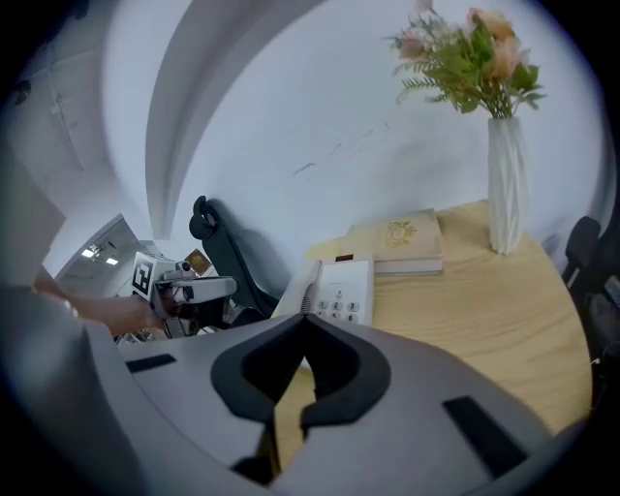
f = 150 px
Q1. Of the two, the spot at (322, 231) and the spot at (392, 193), which one is farther back?
A1. the spot at (322, 231)

Q2. i need the depth for the spot at (354, 184)
(Unit: meters)
A2. 0.373 m

Q3. Camera-wise, the spot at (200, 171) or the spot at (386, 263), which is closer?
A3. the spot at (386, 263)

Q4. Is the spot at (436, 166) further back in the scene than the spot at (239, 184)?
A4. no

